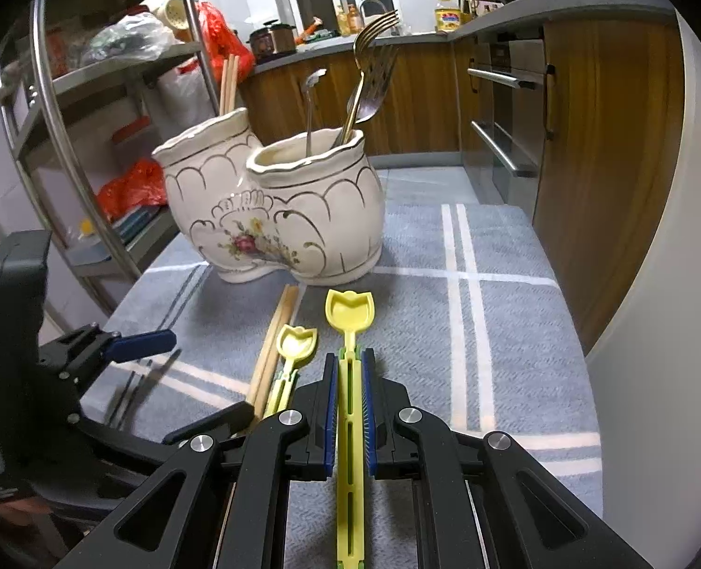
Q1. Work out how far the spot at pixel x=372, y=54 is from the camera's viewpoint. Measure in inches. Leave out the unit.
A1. 6.0

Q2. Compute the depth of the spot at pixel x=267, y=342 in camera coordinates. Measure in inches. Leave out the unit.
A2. 7.3

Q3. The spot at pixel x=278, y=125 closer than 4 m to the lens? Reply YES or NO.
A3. YES

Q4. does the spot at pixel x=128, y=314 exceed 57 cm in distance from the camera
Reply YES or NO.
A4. NO

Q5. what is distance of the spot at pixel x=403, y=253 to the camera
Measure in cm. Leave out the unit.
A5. 22.6

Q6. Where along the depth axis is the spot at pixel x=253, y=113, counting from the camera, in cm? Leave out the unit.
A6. 144.3

